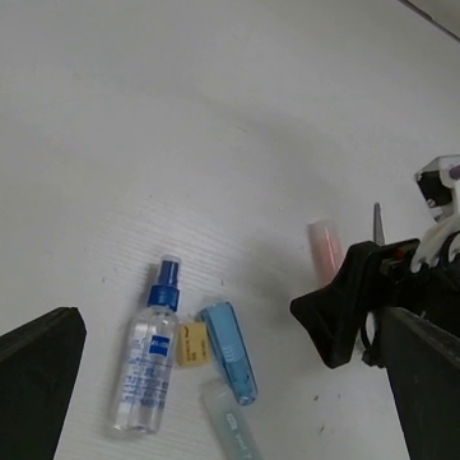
Q1. Take the bottle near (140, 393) as the reference point: in the frame, is the blue cap near (163, 294) up or down from it?
A1. up

Q2. In what sideways direction, relative to this photo, does the blue cap near (163, 294) have to be moved to line up with the gripper?
A2. right

Q3. which way do i move the gripper sideways to get away from the bottle?
A3. right

